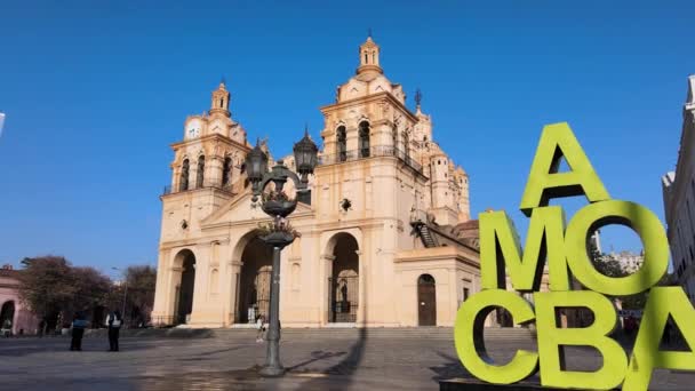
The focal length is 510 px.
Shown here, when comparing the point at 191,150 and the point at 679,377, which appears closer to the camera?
the point at 679,377

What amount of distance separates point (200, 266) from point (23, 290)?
22.9 meters

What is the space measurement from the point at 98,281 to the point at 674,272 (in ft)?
178

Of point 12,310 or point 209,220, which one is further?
point 12,310

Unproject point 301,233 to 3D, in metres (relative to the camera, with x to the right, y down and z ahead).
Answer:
(-3.12, 2.58, 34.12)

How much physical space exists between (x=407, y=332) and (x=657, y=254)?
20830mm

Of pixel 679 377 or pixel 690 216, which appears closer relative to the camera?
pixel 679 377

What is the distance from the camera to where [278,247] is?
1132 cm

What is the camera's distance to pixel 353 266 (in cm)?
3709

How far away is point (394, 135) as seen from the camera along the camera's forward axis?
114ft

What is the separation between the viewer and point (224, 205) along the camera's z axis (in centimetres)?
3784

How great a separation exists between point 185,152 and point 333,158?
1528 cm

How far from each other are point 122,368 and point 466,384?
8275 mm

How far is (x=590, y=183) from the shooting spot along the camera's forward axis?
25.4 ft

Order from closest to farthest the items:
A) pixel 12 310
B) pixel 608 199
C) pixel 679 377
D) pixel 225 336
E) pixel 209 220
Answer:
pixel 608 199 < pixel 679 377 < pixel 225 336 < pixel 209 220 < pixel 12 310

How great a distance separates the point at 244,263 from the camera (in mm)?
41000

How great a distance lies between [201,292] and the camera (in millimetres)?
36969

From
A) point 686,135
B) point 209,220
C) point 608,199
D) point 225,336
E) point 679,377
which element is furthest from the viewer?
point 209,220

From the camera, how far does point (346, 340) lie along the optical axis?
25.8 metres

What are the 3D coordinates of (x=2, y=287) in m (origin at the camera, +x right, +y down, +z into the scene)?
(-34.29, 9.16, 50.31)

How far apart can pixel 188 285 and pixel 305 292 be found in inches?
594

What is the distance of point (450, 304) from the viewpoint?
2927 cm

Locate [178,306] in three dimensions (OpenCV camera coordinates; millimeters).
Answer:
(-13724, 9072, 41156)
